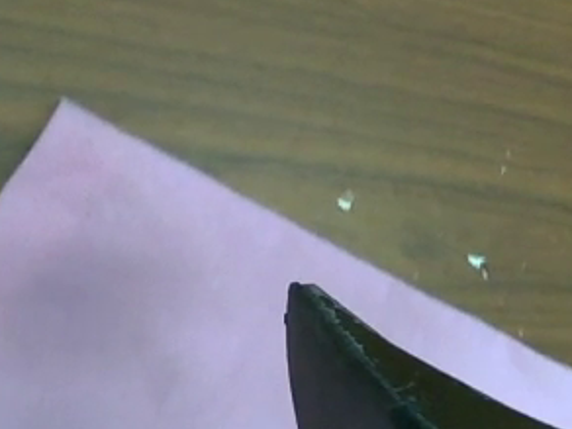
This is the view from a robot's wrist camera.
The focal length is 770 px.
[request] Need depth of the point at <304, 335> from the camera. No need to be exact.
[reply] ~13 cm
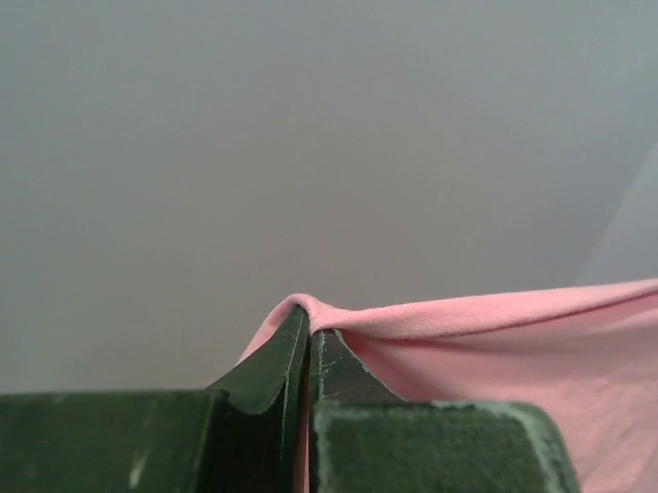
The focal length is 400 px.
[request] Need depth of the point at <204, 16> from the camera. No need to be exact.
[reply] ~35 cm
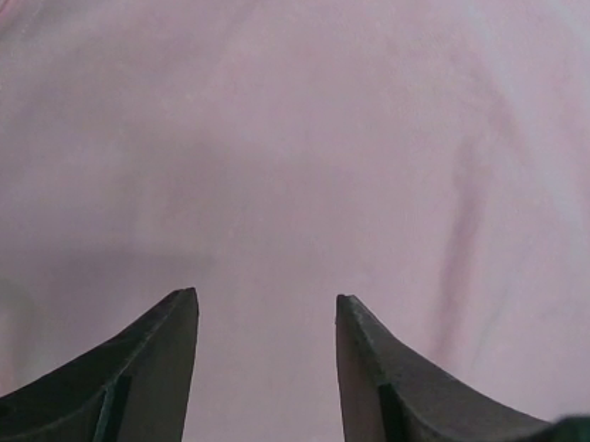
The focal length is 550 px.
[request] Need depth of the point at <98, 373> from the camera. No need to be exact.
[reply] ~9 cm
